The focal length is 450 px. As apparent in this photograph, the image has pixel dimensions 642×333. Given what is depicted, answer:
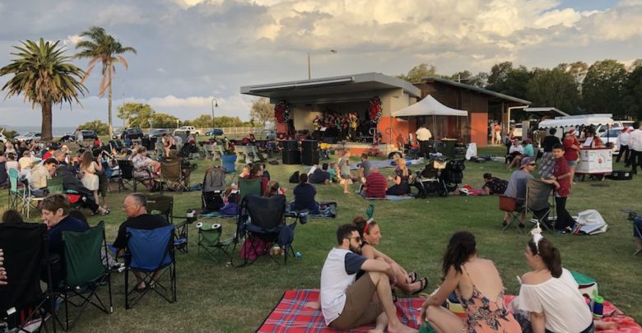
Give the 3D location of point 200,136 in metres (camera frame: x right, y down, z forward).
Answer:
(-13.68, -3.46, 51.16)

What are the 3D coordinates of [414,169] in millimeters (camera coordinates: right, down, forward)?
(3113, 110, 15023)

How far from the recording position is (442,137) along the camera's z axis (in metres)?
23.2

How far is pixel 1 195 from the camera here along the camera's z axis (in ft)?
37.2

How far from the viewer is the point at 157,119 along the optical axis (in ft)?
228

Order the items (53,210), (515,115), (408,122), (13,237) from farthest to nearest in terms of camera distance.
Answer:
(515,115), (408,122), (53,210), (13,237)

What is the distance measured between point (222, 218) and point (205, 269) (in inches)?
115

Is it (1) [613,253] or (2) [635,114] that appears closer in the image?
(1) [613,253]

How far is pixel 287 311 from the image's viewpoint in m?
4.16

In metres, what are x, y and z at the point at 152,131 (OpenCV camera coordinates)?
(-16.80, -3.45, 45.00)

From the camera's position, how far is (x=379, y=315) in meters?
3.76

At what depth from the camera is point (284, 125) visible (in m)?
26.7

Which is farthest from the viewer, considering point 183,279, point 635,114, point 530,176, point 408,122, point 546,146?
point 635,114

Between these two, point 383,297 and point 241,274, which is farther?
point 241,274

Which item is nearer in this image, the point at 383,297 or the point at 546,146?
the point at 383,297

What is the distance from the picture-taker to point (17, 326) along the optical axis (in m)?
3.58

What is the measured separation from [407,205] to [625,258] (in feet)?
13.7

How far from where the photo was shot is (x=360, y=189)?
428 inches

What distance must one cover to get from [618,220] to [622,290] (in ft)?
11.7

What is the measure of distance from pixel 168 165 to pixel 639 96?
39218 mm

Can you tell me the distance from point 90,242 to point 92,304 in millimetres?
675

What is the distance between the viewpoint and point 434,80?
911 inches

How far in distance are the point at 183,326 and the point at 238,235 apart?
6.45ft
